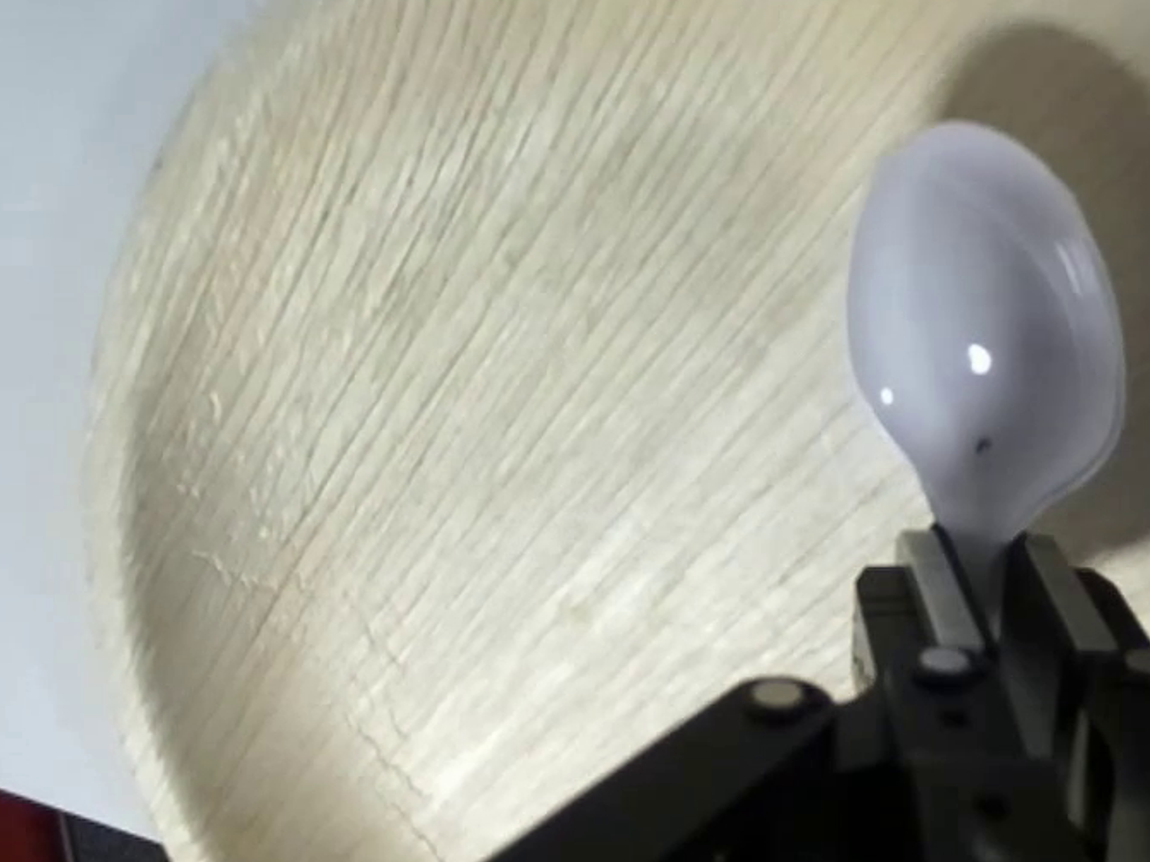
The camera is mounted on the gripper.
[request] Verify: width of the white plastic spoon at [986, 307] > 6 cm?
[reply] Nope.
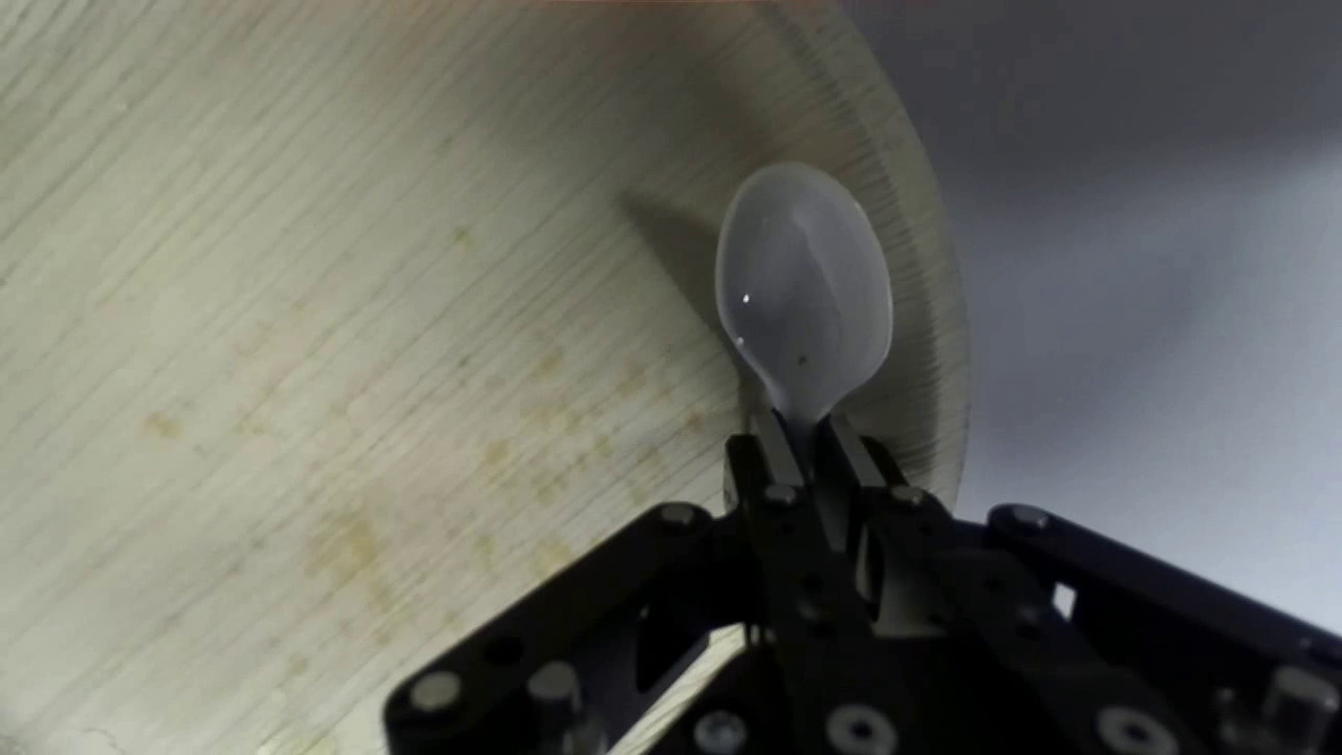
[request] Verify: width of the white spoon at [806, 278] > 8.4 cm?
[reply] Nope.
